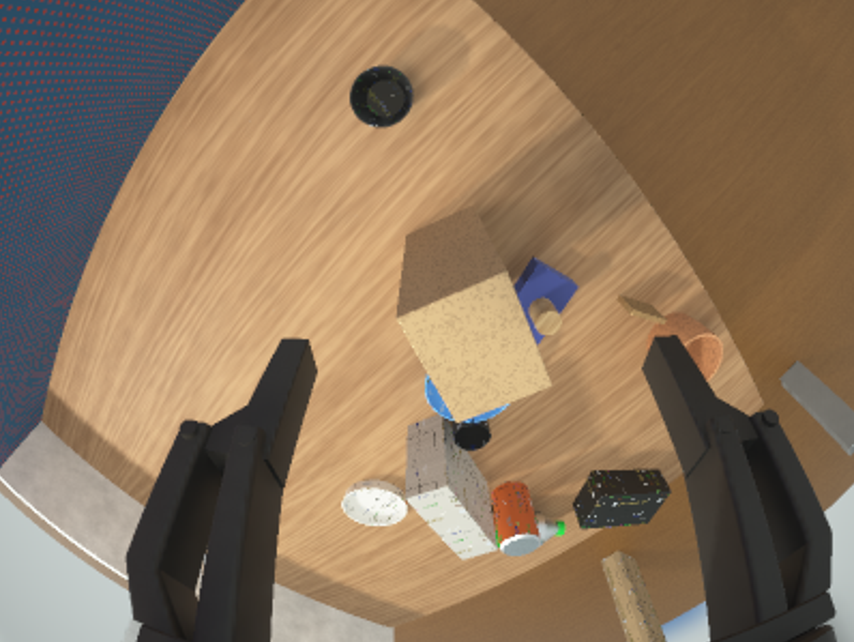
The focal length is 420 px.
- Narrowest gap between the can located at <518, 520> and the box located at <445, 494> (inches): 0.8 inches
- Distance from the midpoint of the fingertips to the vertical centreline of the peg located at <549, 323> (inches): 8.3 inches
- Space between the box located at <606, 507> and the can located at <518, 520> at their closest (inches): 4.2 inches
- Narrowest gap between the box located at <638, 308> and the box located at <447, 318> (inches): 6.3 inches
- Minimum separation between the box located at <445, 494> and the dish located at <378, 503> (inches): 3.1 inches
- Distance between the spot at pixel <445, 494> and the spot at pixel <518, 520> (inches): 7.7 inches
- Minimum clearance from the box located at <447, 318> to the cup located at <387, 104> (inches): 4.8 inches
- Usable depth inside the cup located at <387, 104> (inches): 1.9 inches
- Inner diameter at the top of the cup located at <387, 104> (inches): 2.4 inches
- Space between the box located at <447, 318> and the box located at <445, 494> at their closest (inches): 6.6 inches
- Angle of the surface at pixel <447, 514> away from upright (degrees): 90°
